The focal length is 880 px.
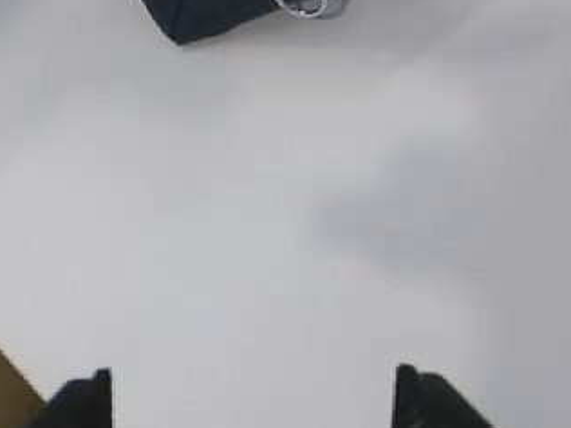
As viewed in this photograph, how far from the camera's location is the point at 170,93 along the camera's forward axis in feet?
1.681

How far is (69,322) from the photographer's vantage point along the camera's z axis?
1.476 ft

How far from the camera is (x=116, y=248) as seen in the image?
0.470m

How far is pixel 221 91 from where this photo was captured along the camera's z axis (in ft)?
1.702

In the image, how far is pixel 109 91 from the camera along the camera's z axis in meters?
0.505

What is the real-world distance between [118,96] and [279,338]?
0.166 meters

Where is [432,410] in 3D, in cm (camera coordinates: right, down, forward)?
(1.7, 2.3, 10.3)

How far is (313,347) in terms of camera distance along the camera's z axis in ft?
1.534

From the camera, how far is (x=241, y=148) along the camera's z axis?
50.6cm

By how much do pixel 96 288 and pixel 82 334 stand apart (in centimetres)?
2.6

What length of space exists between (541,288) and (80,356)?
25.7 cm

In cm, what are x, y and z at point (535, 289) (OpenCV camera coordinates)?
(14.1, 4.3, 50.4)

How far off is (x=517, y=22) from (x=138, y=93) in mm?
247

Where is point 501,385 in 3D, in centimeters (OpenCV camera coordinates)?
(11.6, 9.2, 47.8)

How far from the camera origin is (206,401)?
44.6 cm

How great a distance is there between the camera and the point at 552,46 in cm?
57.4

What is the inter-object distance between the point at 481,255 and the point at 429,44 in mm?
140

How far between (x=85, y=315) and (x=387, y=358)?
0.527 feet
